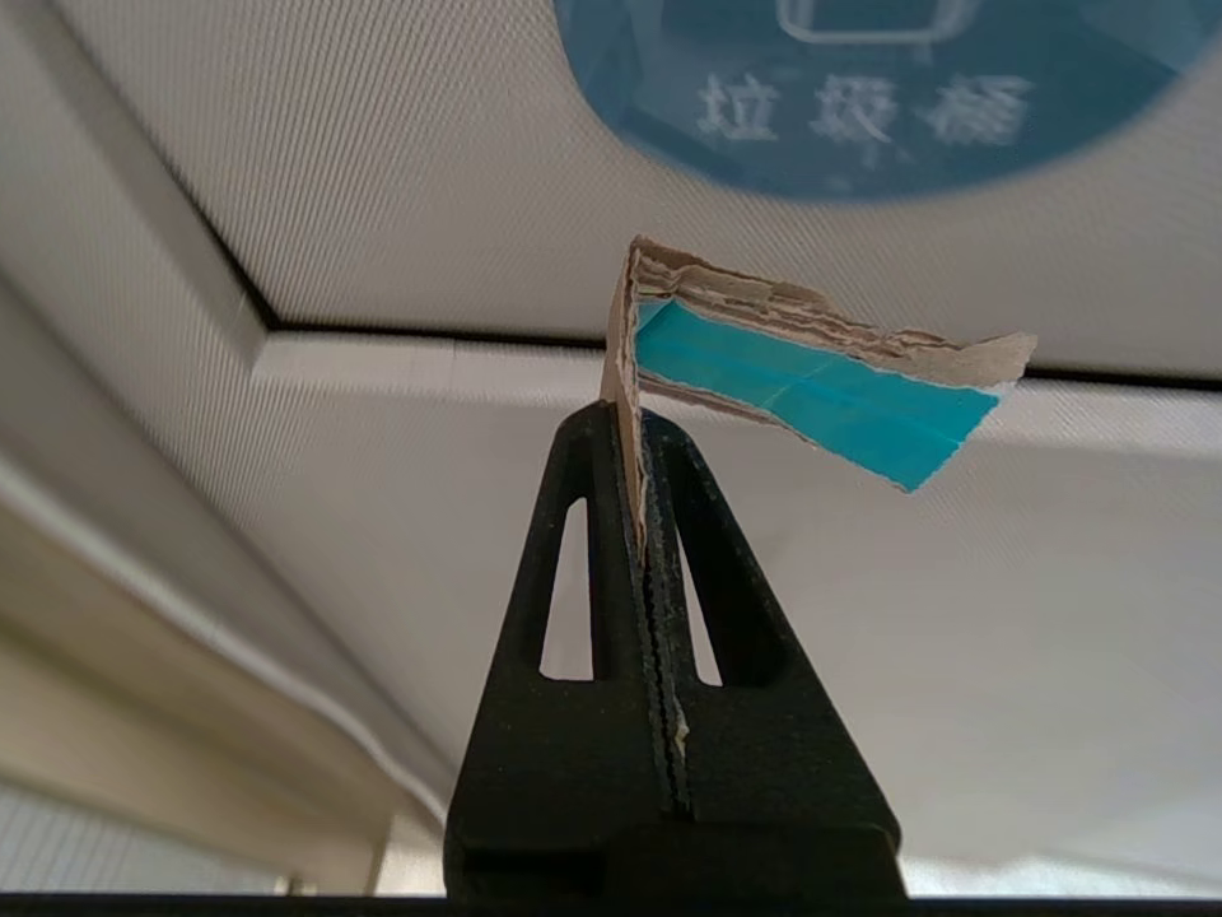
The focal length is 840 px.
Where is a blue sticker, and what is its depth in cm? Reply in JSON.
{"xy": [817, 99], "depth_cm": 14.1}
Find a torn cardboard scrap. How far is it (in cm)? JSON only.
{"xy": [857, 399], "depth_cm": 11.6}
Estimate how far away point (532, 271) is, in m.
0.189
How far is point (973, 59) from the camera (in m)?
0.131
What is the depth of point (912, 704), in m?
0.352
